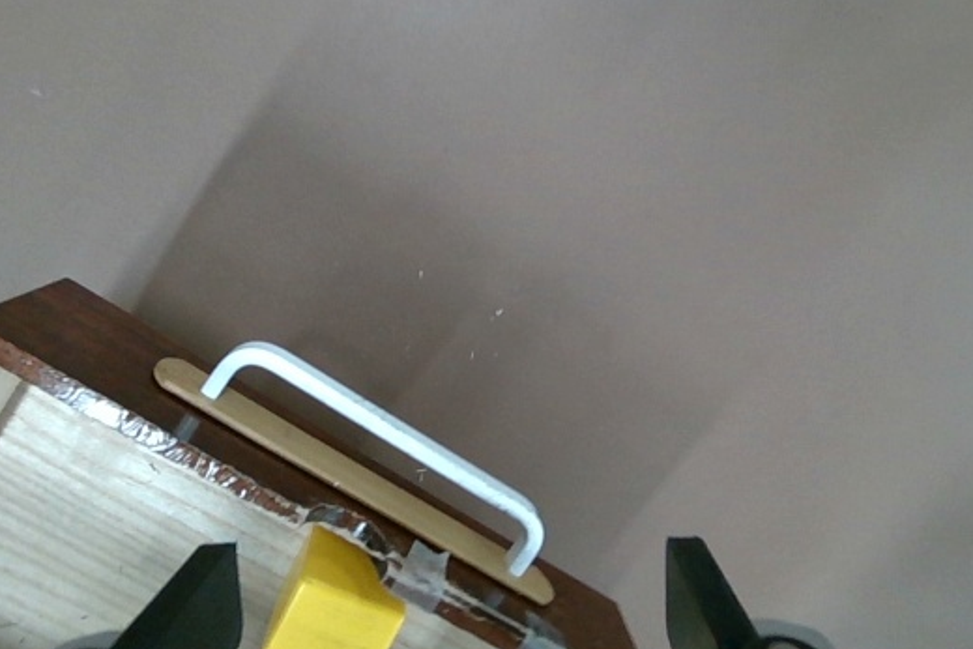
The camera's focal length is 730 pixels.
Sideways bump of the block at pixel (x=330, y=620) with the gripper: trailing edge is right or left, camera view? right
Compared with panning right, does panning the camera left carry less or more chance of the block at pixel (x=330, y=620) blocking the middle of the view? more
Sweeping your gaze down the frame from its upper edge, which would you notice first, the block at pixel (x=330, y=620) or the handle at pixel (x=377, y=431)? the handle
